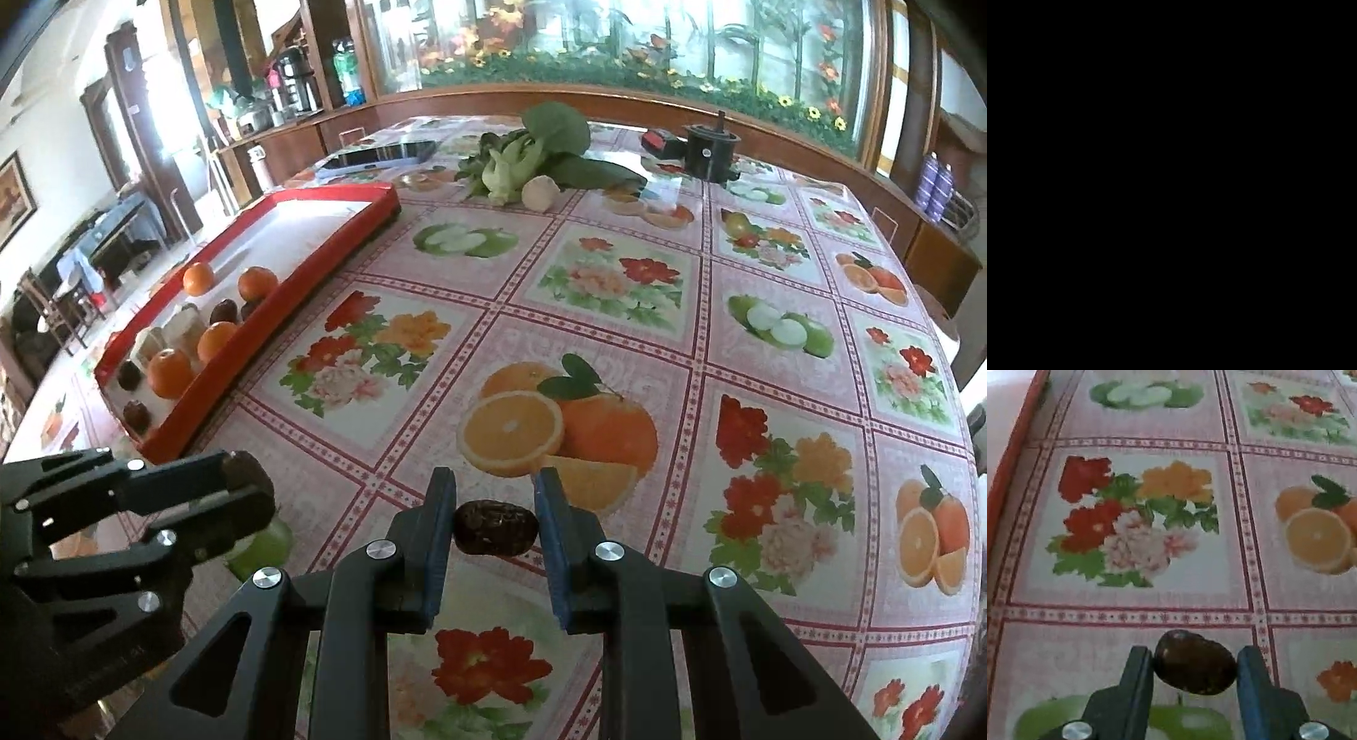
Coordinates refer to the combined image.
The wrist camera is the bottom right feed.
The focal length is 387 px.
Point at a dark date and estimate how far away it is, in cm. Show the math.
Position in the image: (1196, 671)
Opposite edges: (1185, 692), (1205, 638)
Span in the image = √((1205 - 1185)² + (692 - 638)²) = 58 px
True span ≈ 1.8 cm
Depth = focal length × true span / span in the image = 387 × 1.8 / 58 = 12.0 cm
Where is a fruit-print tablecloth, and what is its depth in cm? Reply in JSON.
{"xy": [1262, 426], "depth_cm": 26.5}
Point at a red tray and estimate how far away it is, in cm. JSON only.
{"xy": [1010, 451], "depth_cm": 18.9}
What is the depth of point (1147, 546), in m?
0.190
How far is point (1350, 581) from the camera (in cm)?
19.3
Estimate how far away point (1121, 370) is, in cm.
29.5
